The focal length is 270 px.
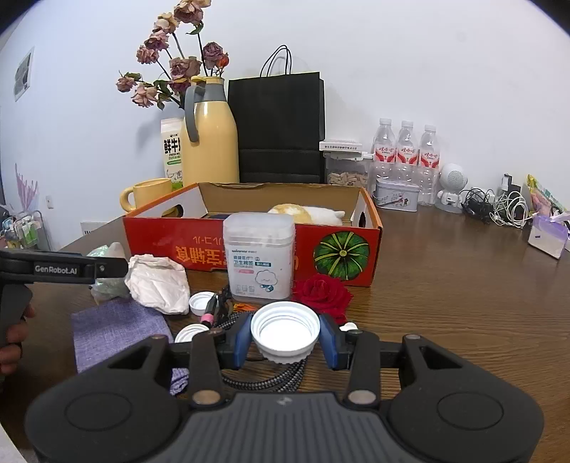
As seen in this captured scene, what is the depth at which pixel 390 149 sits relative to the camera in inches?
23.91

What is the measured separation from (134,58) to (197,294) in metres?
1.022

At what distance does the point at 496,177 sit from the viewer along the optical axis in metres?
0.579

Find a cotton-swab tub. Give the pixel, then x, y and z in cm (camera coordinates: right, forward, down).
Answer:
(260,256), at (-2.2, 23.7, 0.0)

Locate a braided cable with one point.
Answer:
(286,378)

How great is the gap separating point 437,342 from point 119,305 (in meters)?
0.309

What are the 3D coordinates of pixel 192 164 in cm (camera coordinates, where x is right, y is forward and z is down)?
(-20.6, 53.5, -20.6)

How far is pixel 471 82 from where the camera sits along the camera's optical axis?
48.4 centimetres

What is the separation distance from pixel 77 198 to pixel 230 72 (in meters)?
1.022

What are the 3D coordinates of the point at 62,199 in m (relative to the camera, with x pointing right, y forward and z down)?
(-1.267, 1.075, -0.327)

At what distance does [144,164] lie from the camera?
858mm

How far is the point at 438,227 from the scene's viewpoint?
486 millimetres

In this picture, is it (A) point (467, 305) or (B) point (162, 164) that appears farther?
(B) point (162, 164)

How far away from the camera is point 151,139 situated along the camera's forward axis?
31.79 inches

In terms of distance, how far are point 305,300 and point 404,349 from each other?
139mm

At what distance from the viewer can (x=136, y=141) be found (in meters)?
0.824

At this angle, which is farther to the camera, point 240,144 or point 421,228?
point 240,144

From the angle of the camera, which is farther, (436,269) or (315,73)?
(315,73)

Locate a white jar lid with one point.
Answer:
[284, 331]

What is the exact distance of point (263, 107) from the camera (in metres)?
0.591
